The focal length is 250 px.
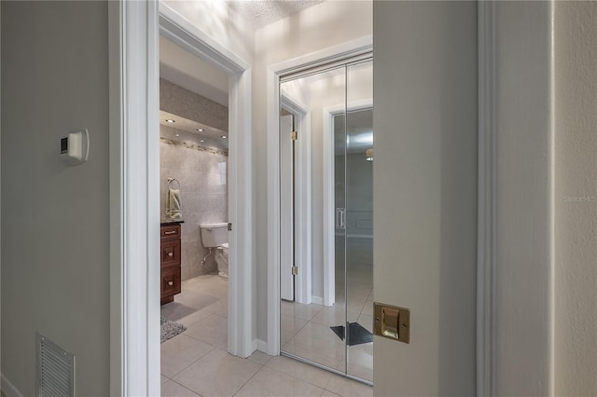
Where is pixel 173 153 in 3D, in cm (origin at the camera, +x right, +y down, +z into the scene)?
(-188, -68, 375)

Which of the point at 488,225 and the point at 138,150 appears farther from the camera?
the point at 138,150

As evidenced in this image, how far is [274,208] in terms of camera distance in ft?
6.59

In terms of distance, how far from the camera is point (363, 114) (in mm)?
2064

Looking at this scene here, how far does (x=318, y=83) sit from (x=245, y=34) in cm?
69

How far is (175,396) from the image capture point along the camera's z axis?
1591 millimetres

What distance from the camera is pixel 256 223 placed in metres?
2.09

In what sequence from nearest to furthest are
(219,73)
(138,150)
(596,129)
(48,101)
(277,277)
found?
(596,129) → (138,150) → (48,101) → (277,277) → (219,73)

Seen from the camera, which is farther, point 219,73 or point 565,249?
point 219,73

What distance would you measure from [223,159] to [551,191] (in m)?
4.74

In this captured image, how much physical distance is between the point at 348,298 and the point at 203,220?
9.86 ft

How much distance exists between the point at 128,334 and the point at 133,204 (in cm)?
48

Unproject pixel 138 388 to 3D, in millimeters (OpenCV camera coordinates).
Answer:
(-610, 724, 956)

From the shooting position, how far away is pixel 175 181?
12.3ft

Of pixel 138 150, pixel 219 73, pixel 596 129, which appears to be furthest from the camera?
pixel 219 73

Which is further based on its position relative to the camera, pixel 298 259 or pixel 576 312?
pixel 298 259

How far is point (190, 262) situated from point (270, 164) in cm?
275

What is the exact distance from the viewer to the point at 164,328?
7.79 ft

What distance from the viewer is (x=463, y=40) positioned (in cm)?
44

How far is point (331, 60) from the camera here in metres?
1.82

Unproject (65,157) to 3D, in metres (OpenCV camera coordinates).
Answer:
(-1.03, -0.18, 1.12)

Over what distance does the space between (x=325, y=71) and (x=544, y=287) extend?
6.44 feet

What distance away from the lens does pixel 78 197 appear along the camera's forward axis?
1.11 metres
